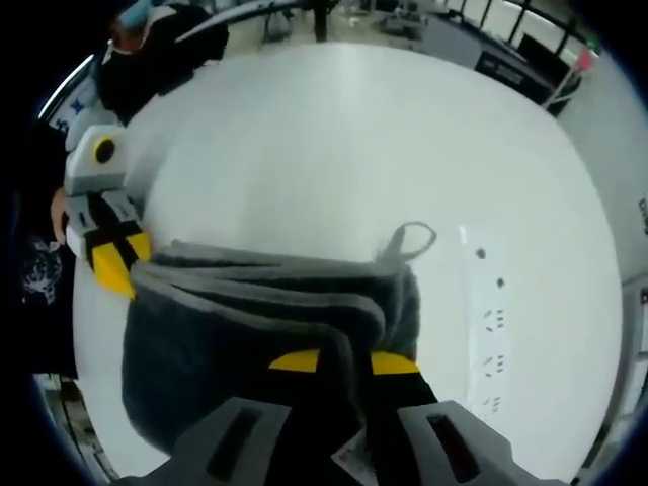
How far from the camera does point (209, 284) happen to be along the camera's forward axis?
0.435 feet

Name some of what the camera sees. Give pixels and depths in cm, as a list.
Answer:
- white table [334, 142]: 19.4 cm
- white power strip [490, 325]: 14.6 cm
- dark grey folded towel [253, 325]: 12.5 cm

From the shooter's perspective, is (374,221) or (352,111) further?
(352,111)

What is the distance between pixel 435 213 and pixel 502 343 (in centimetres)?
13.9

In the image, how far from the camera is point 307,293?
0.433 feet

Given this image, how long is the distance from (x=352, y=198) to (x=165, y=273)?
17.0 centimetres

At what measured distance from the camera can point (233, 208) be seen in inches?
6.70

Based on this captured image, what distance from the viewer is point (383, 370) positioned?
86mm

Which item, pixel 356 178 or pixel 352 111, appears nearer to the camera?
pixel 356 178

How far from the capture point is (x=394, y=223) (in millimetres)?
170

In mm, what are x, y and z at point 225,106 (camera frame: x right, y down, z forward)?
(-157, -203, 216)

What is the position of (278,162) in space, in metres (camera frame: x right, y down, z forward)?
(-0.056, -0.085, 0.185)

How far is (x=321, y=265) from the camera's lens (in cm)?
14.9

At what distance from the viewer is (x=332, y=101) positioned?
216 millimetres

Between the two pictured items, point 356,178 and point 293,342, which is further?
point 356,178

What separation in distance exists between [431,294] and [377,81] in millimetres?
295

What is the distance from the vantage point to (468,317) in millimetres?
148

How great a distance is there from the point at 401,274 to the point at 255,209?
12.8 centimetres
